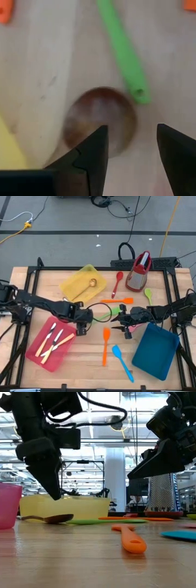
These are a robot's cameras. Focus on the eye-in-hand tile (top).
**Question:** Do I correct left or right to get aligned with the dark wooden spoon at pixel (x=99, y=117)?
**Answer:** Left for the dark wooden spoon at pixel (x=99, y=117).

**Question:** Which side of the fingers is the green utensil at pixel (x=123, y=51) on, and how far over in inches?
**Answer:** It's 0.1 inches left.

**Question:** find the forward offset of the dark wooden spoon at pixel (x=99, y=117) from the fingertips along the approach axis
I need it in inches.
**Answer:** 1.6 inches forward.

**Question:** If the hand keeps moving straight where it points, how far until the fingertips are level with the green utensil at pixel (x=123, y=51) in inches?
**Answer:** It's 2.5 inches.

